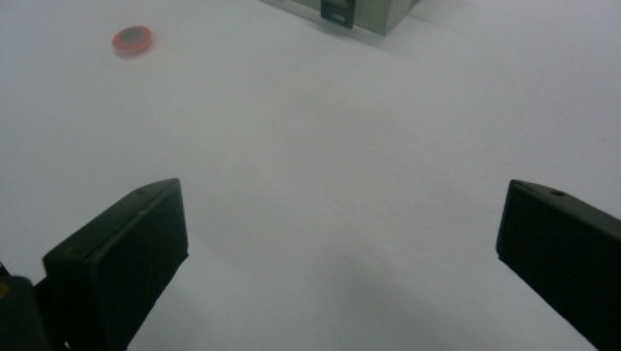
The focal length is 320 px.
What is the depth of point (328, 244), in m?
0.159
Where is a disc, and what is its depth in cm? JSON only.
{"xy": [131, 40], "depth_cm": 23.8}
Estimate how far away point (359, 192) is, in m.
0.173
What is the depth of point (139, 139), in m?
0.199
